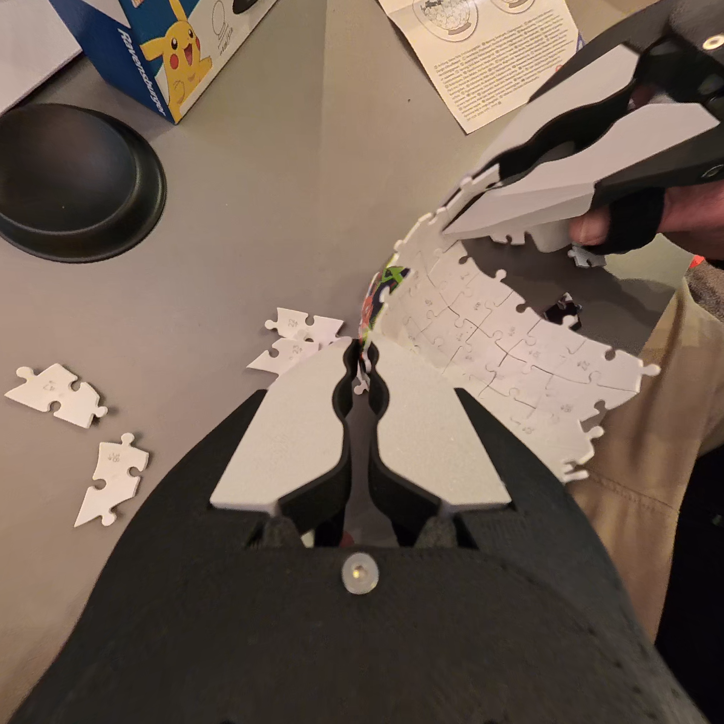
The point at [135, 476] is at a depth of 16.1 cm.
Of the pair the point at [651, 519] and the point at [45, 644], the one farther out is the point at [651, 519].
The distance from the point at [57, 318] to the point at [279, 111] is 18.1 cm.
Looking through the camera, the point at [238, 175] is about 18.9 cm away.
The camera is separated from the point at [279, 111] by 19.9 cm.
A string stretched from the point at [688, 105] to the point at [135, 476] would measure 29.7 cm.
